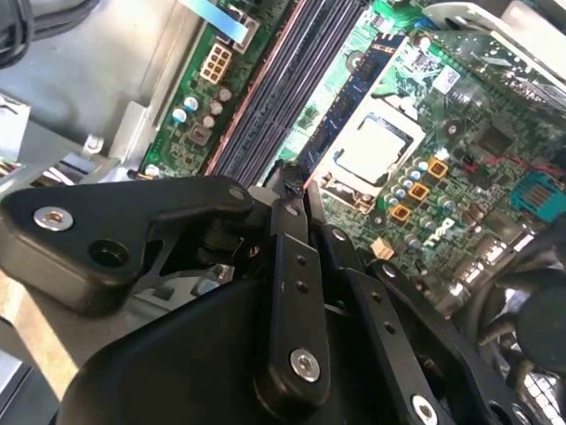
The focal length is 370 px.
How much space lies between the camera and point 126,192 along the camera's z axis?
0.086 metres

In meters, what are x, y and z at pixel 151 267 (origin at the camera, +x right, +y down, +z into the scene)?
(-0.033, 0.014, 0.092)

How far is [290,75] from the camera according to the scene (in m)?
0.201

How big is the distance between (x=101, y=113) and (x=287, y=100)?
0.117 metres

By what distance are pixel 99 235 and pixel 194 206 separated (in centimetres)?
2.8

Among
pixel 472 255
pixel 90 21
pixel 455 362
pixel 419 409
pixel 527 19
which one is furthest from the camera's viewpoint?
pixel 472 255

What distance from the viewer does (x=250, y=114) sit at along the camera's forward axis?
0.207 metres

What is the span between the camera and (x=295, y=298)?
0.079 metres

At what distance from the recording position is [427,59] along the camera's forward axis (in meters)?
0.208

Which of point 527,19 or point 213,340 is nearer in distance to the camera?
point 213,340

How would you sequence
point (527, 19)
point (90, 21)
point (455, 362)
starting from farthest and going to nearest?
point (90, 21)
point (527, 19)
point (455, 362)

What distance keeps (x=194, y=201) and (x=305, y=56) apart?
0.438 feet

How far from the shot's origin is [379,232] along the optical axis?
0.262 meters

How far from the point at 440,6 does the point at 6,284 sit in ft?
0.588

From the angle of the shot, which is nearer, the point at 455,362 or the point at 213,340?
the point at 213,340

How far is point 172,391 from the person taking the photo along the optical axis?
0.184ft

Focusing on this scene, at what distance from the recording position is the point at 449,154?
0.778 ft

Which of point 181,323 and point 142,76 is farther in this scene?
point 142,76

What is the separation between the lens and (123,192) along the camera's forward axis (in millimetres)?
85

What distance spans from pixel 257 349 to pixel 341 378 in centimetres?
1.9

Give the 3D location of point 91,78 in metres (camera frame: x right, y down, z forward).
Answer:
(-0.115, -0.081, 0.217)

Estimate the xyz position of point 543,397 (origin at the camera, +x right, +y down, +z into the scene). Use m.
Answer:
(0.123, 0.087, 0.174)

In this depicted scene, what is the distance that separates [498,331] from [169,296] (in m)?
0.227
